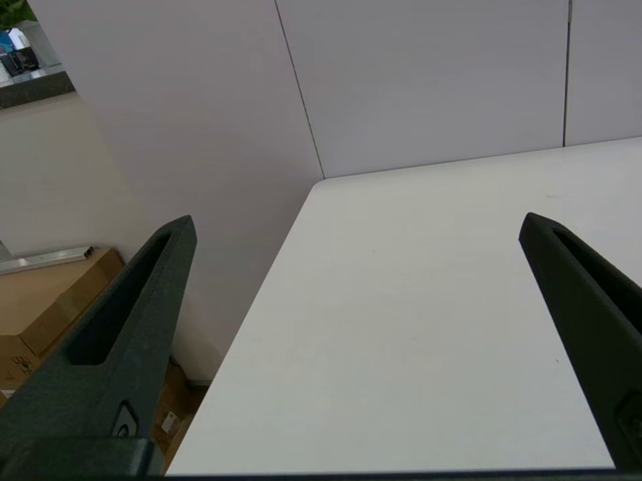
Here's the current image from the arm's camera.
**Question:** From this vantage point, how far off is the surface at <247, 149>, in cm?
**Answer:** Estimated at 80cm.

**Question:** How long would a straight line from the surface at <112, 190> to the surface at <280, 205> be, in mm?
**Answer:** ~437mm

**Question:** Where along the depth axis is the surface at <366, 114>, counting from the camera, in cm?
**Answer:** Roughly 72cm.

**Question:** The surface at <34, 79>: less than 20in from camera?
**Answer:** no

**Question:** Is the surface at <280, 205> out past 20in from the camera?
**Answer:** yes

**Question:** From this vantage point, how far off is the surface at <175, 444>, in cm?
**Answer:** Close to 132cm.

